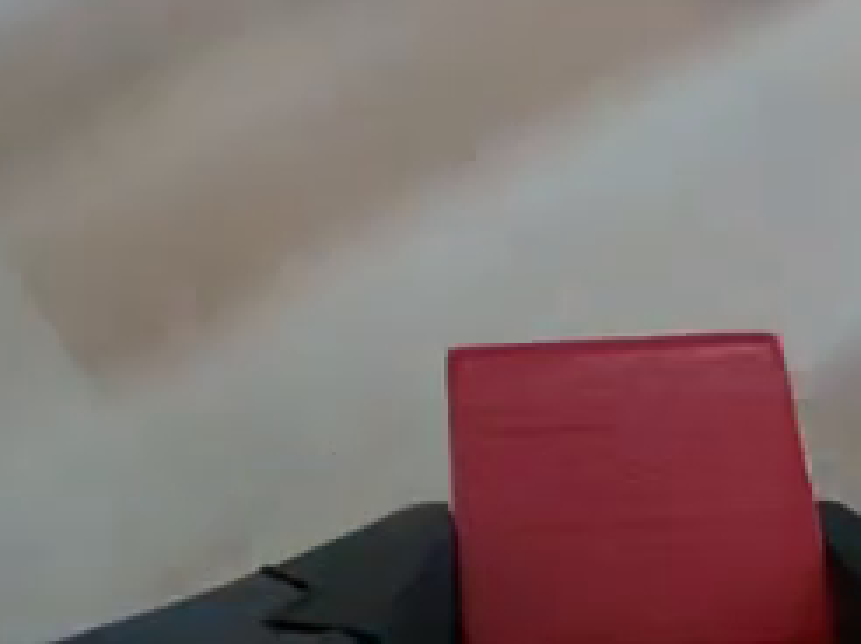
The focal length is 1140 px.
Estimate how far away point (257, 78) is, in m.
0.230
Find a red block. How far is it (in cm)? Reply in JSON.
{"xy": [631, 495], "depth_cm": 9.4}
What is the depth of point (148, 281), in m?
0.231
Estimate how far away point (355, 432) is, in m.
0.254
